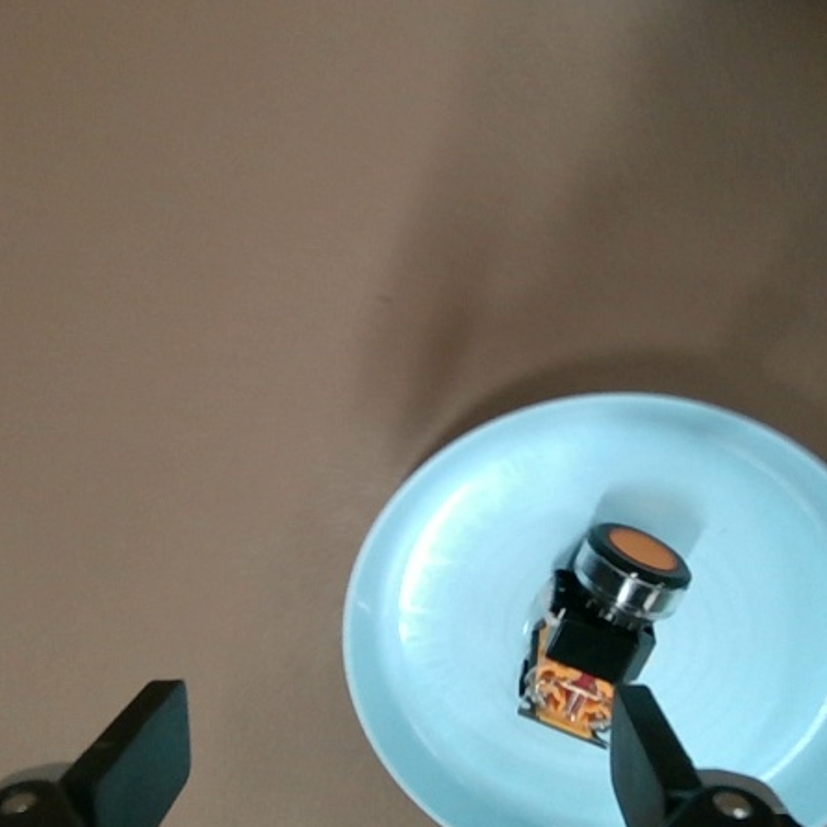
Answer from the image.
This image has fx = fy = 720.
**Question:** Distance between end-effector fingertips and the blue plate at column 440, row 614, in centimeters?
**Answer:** 9 centimeters

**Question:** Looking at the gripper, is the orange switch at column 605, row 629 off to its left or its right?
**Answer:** right

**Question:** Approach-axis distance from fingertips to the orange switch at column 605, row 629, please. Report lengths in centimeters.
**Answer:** 6 centimeters

